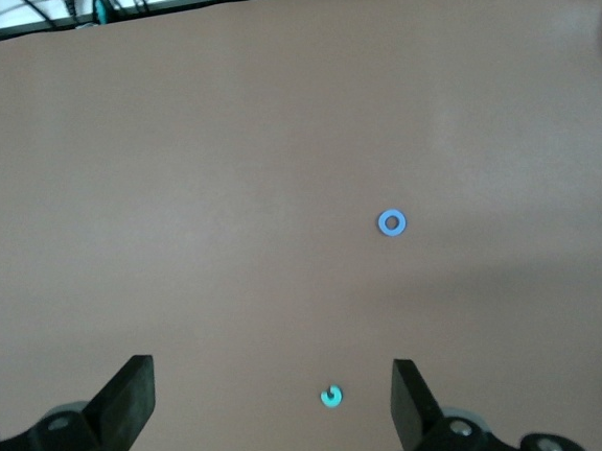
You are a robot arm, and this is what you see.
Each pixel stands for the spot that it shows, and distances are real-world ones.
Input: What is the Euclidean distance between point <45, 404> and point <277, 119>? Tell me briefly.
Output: Looks like 47.8 cm.
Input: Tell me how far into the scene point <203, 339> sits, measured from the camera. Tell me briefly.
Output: About 51.5 cm.
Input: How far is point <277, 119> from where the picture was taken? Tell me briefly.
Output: Depth: 51.4 cm.
